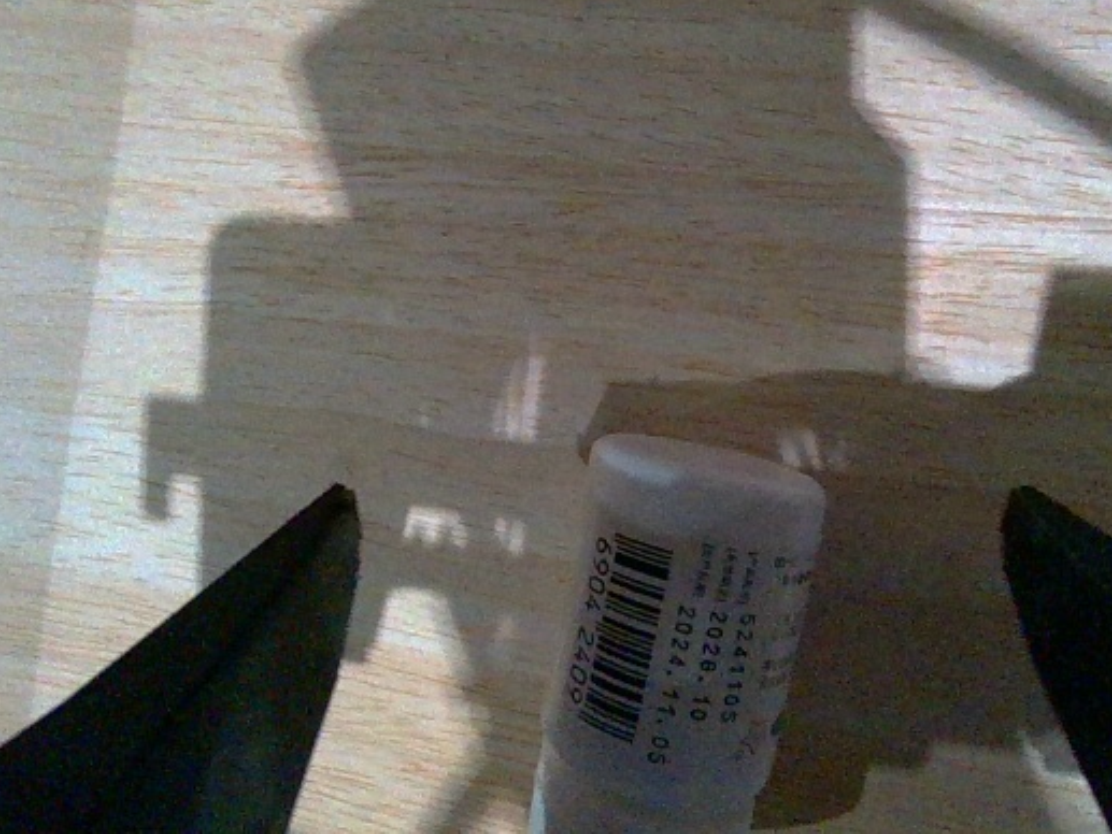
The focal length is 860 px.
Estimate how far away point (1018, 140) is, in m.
0.115
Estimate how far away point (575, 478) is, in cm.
12.5
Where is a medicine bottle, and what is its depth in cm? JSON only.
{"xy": [682, 643], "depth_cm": 9.2}
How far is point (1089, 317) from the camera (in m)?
0.113
